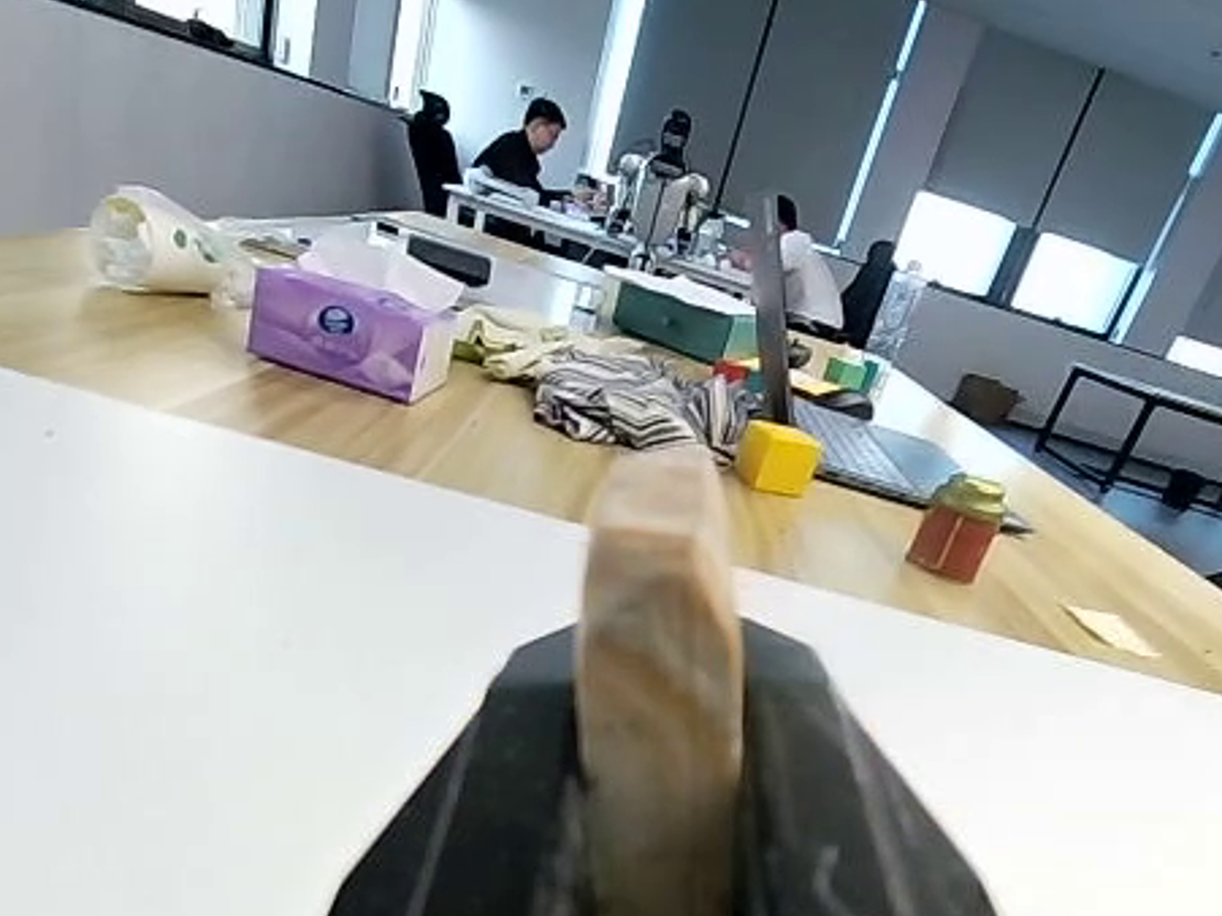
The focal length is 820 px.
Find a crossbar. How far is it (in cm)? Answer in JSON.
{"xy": [662, 662], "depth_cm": 5.9}
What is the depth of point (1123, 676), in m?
0.480
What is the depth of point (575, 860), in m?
0.061
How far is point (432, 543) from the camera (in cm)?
37.2
